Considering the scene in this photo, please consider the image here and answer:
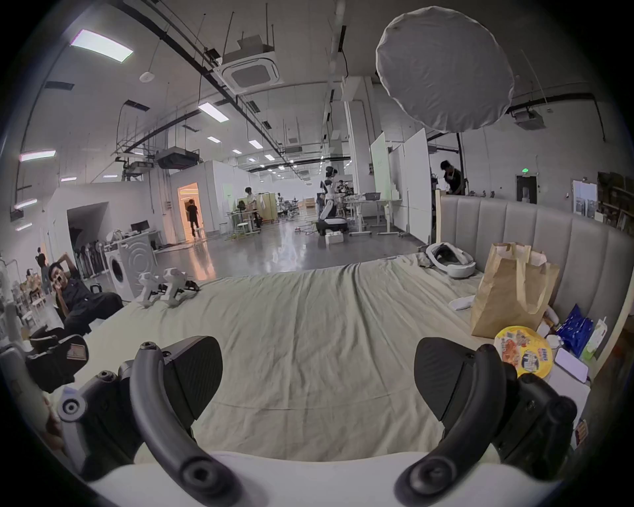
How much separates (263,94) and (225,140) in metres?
2.513

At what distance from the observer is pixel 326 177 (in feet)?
13.403

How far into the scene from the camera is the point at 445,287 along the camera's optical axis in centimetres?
64.3

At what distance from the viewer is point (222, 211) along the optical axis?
649.0 cm

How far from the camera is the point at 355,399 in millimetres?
304

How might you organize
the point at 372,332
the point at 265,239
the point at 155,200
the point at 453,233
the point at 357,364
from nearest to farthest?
the point at 357,364 < the point at 372,332 < the point at 453,233 < the point at 265,239 < the point at 155,200

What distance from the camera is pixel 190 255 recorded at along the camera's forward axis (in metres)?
4.176

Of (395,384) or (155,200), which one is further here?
(155,200)

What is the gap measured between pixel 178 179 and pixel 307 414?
8613 mm

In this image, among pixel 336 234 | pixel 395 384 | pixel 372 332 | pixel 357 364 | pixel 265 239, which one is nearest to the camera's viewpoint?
pixel 395 384

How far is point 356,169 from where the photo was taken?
546.8 centimetres

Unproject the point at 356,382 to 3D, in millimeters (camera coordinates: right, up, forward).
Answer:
(87, -282, 347)

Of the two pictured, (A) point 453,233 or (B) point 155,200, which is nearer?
(A) point 453,233

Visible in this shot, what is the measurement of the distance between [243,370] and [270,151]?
7895 mm

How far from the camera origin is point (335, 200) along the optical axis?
413.3 centimetres

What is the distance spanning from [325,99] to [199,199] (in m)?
5.950

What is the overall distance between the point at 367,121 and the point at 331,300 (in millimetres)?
6401

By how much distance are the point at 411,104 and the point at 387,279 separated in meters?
1.051

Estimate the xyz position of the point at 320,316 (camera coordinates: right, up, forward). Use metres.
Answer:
(0.010, -0.210, 0.611)

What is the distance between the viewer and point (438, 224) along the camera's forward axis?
998mm

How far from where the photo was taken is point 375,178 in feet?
13.828

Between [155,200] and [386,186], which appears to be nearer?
[386,186]

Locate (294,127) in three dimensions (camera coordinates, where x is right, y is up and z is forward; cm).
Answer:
(-92.4, 508.4, 641.3)
